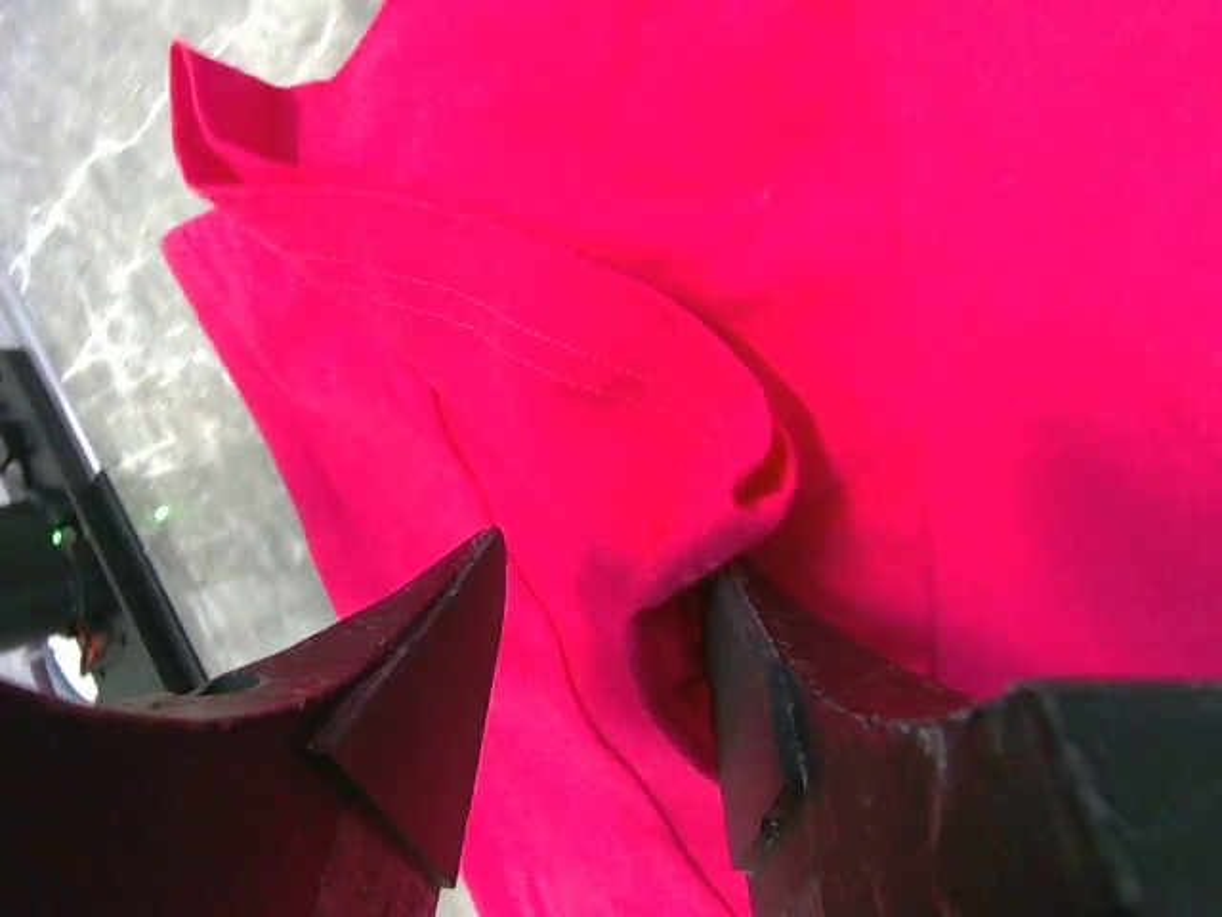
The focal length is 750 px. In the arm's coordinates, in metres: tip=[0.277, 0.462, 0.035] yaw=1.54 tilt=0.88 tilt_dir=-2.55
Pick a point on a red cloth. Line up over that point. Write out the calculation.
Red cloth: pixel (631, 285)
Where the gripper would land: (619, 539)
Gap right in the image ≈ 0.004 m
Gap up in the image ≈ 0.051 m
Image right, in the arm's axes = (cos(yaw), sin(yaw)) = (cos(1.54), sin(1.54)) = (0.031, 1.000)
Image up, in the arm's axes = (-sin(yaw), cos(yaw)) = (-1.000, 0.031)
Move = gap right * image right + gap up * image up = 0.004 * (0.031, 1.000) + 0.051 * (-1.000, 0.031) = (-0.051, 0.006) m
Goal = tip + move = (0.277, 0.462) + (-0.051, 0.006) = (0.226, 0.468) m
Distance to move = sqrt((-0.051)^2 + 0.006^2) = 0.051 m
Already lined up (within 0.02 m)? 0.051 >= 0.02, so no
